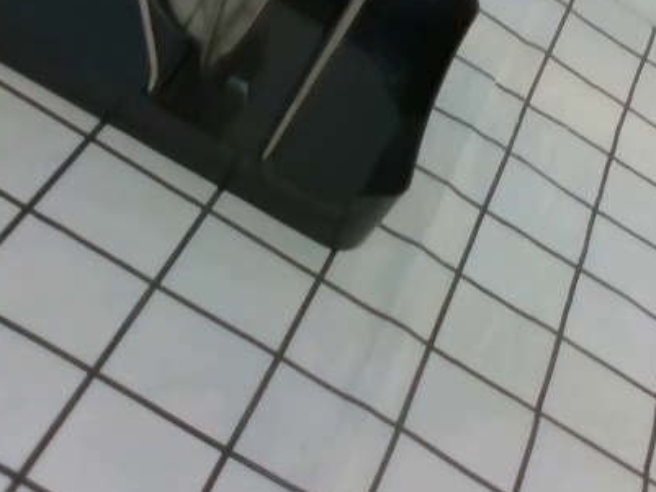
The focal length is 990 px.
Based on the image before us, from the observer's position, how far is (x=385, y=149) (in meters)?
0.415

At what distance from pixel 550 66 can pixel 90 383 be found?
0.291m

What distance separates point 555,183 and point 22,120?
0.759ft

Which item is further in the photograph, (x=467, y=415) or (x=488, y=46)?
(x=488, y=46)

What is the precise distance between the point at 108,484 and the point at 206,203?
11.3 centimetres

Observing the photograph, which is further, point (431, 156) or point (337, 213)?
point (431, 156)

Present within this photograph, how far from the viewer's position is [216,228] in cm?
36.1

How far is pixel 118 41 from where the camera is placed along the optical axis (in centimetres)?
39.3

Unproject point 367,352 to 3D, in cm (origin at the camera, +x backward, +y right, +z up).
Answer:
(-35.8, 1.4, -3.9)

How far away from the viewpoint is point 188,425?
0.316 metres

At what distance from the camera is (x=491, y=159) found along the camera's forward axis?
44.0 centimetres

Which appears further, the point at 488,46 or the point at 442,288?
the point at 488,46

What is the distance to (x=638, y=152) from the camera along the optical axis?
48.4cm

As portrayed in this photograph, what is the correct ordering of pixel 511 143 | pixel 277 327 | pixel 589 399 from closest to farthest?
pixel 277 327 < pixel 589 399 < pixel 511 143

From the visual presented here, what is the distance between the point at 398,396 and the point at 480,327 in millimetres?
52

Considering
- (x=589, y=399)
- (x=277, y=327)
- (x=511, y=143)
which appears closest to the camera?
(x=277, y=327)

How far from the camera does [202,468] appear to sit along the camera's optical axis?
310 millimetres

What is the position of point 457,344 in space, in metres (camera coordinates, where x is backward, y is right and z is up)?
(-0.376, 0.049, -0.037)

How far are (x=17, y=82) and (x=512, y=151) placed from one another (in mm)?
214

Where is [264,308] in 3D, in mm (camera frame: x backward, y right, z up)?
(-351, -23, -22)

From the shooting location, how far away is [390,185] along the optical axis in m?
0.401

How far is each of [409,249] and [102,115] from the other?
0.419 ft

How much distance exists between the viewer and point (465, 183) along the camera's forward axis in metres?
0.425
